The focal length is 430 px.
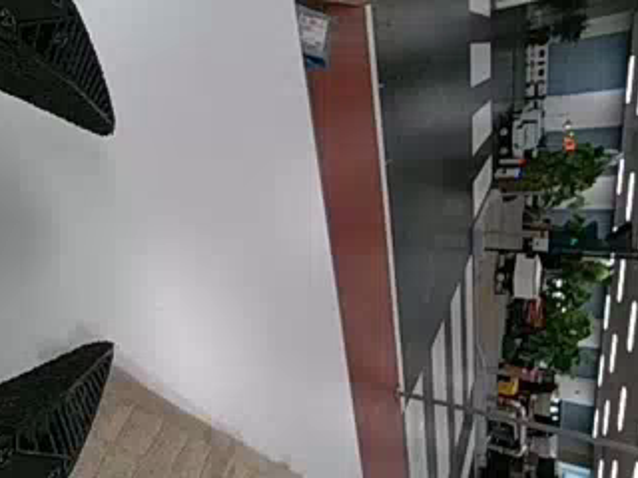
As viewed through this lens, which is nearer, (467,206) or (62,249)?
(62,249)

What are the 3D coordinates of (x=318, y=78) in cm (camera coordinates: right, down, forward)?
(-0.9, -79.6, 214.1)

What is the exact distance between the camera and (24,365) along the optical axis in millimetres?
194

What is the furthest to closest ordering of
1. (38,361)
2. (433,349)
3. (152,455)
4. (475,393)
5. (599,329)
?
(599,329) > (475,393) > (433,349) > (152,455) > (38,361)

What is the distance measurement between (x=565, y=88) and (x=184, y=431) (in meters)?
14.791

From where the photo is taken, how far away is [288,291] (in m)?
0.405

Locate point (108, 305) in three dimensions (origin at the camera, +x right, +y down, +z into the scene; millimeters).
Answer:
(-118, 38, 233)

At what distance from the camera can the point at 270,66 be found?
0.363m

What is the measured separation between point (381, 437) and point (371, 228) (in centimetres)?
162.1

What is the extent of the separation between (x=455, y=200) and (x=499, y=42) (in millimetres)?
4449

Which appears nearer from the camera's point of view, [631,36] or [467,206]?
[467,206]

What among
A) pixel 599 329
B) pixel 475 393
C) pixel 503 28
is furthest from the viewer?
pixel 599 329

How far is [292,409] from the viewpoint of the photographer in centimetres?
41.9

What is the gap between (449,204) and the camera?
5.018 metres

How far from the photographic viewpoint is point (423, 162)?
3.992 meters

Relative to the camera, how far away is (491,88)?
7492 mm

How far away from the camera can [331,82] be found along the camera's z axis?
2295mm

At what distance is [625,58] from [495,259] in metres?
8.273

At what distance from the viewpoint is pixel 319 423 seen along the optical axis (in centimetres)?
47.6

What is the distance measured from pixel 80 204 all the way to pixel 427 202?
161.28 inches

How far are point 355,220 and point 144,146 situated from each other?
2418 millimetres

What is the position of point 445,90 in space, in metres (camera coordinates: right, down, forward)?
(1.327, -1.573, 4.669)

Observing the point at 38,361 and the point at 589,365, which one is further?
the point at 589,365
